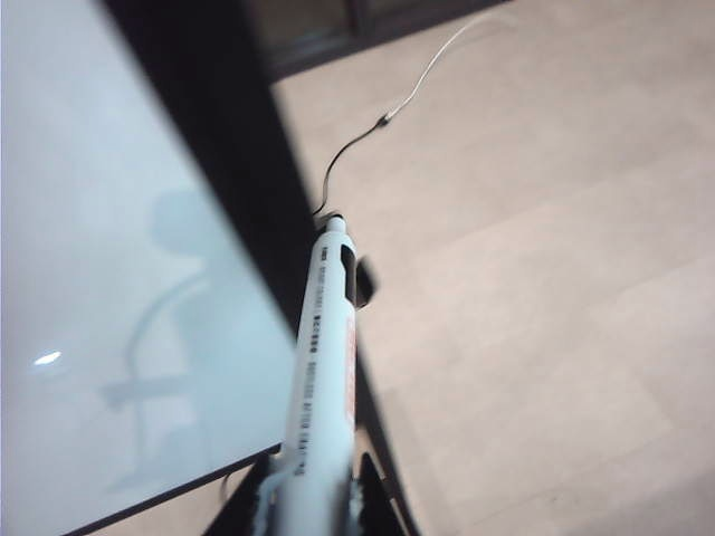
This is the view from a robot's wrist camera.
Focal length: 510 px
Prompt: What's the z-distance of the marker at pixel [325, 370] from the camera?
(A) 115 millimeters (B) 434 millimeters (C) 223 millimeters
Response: A

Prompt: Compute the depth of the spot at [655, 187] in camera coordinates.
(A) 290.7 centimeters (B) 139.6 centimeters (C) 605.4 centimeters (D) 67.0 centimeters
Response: B

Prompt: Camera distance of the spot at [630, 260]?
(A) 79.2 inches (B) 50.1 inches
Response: B

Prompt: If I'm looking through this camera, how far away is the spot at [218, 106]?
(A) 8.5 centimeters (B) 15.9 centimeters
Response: B

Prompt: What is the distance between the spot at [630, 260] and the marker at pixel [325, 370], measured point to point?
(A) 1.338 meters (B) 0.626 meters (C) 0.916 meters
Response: A

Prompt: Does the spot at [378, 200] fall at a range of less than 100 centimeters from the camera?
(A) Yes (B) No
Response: B

